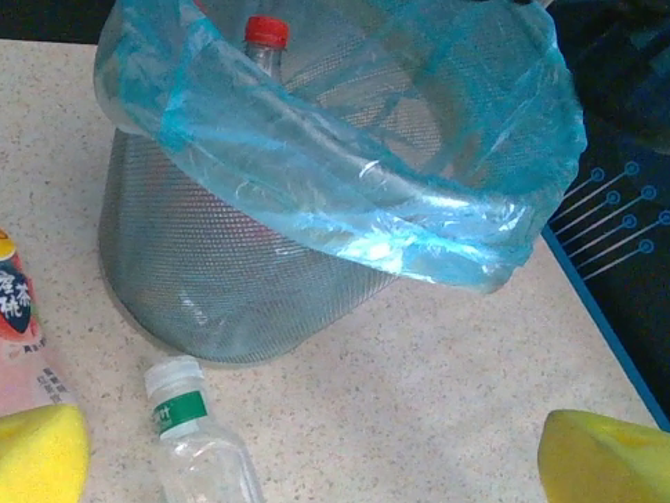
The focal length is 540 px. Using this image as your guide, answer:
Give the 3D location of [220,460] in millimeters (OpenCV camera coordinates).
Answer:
(-74, 136, 347)

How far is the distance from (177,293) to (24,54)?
322 millimetres

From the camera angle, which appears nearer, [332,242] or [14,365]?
[332,242]

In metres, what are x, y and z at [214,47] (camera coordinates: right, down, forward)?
(-0.044, -0.074, 0.191)

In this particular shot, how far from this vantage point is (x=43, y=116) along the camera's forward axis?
466 mm

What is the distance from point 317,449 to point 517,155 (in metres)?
0.28

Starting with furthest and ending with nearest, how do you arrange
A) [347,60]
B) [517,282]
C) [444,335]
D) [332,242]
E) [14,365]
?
[517,282] → [444,335] → [347,60] → [14,365] → [332,242]

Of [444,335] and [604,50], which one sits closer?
[444,335]

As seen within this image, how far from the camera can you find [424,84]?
0.41 meters

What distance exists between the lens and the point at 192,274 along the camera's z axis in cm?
32.4

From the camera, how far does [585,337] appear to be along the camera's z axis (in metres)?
0.69

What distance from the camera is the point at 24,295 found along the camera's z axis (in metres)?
0.34

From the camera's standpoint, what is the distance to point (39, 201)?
0.43 meters

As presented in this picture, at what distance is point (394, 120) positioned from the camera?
0.44 metres

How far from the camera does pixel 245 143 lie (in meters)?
0.20

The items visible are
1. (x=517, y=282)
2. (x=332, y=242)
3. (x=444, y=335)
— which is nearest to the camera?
(x=332, y=242)

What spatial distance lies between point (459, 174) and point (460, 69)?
0.258 ft

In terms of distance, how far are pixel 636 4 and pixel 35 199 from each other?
427mm

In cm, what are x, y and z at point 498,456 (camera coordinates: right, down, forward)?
(15.7, 19.8, 53.2)

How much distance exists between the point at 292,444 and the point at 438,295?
0.25 m

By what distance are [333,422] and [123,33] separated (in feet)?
1.15

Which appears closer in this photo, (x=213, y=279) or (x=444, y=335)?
(x=213, y=279)

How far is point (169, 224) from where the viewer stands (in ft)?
0.99
